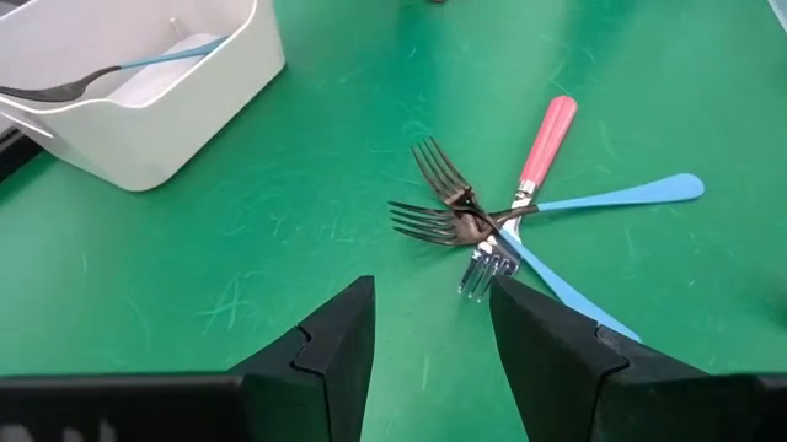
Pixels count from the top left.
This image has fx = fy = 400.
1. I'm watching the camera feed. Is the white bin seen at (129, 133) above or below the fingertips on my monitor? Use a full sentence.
In the image, the white bin seen at (129, 133) is above the fingertips.
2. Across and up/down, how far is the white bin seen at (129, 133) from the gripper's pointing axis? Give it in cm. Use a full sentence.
The alignment correction needed for the white bin seen at (129, 133) in gripper coordinates is 17.9 cm left and 2.5 cm up.
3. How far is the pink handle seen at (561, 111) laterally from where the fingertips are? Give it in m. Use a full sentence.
Lining my fingers up with the pink handle seen at (561, 111) takes a sideways move of 0.109 m right.
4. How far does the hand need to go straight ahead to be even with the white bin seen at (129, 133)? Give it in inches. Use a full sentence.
The approach depth from the fingertips to the white bin seen at (129, 133) is about 6.1 in.
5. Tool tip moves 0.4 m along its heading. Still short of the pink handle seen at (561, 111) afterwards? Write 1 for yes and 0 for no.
0
